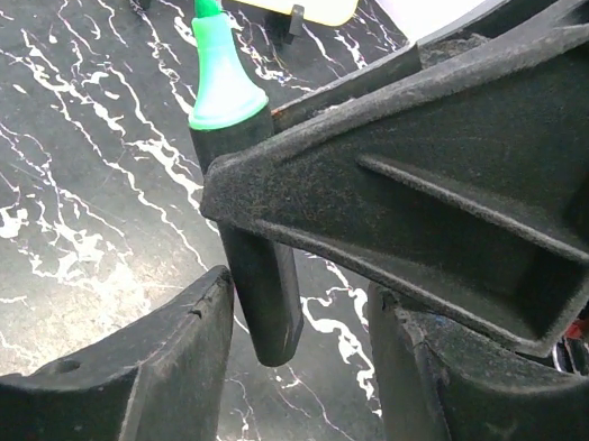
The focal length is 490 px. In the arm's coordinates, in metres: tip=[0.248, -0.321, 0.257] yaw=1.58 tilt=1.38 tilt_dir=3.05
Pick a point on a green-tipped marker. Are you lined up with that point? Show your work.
Green-tipped marker: pixel (229, 118)
Where the gripper would land if it went straight down: (298, 278)
Gap right in the picture ≈ -0.039 m
Gap up in the picture ≈ 0.015 m
Picture right, in the arm's axes = (cos(yaw), sin(yaw)) = (cos(1.58), sin(1.58)) = (-0.009, 1.000)
Picture up, in the arm's axes = (-sin(yaw), cos(yaw)) = (-1.000, -0.009)
Move = gap right × picture right + gap up × picture up = -0.039 × (-0.009, 1.000) + 0.015 × (-1.000, -0.009) = (-0.015, -0.039) m
New position = tip + move = (0.248, -0.321) + (-0.015, -0.039) = (0.233, -0.360) m
Length of the move = √((-0.015)² + (-0.039)²) = 0.042 m
Lined up (within 0.02 m)? 0.042 ≥ 0.02, so no
